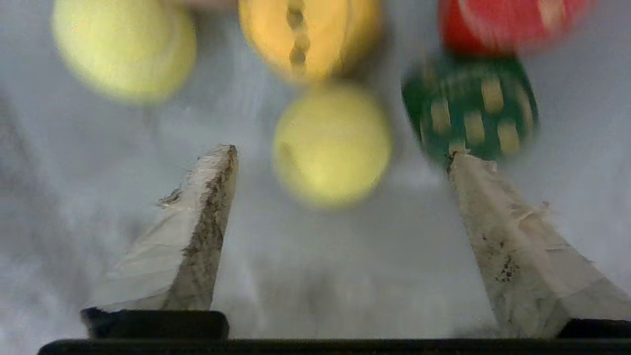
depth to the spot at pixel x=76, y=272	38.9 cm
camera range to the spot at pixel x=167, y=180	27.3 cm
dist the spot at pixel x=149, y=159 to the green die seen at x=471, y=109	24.4 cm
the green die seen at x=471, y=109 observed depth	14.3 cm
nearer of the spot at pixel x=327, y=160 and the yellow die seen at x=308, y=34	the yellow die seen at x=308, y=34
